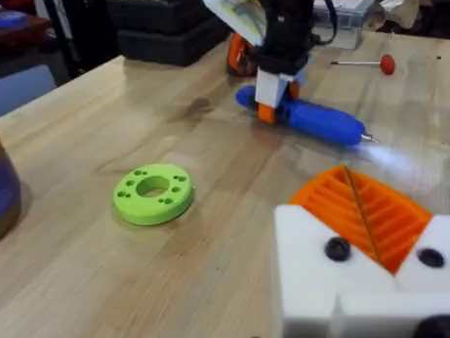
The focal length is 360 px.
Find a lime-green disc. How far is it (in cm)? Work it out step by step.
Position in the image: (154, 191)
Opposite edges: (113, 194), (192, 194)
Size in the image = 192 - 113 = 79 px
Real size ≈ 8.8 cm
Distance = focal length · real size / size in the image = 360 · 8.8 / 79 = 40.1 cm
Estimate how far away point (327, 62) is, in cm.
74.4
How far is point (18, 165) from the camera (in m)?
0.47
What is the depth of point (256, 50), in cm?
45.8
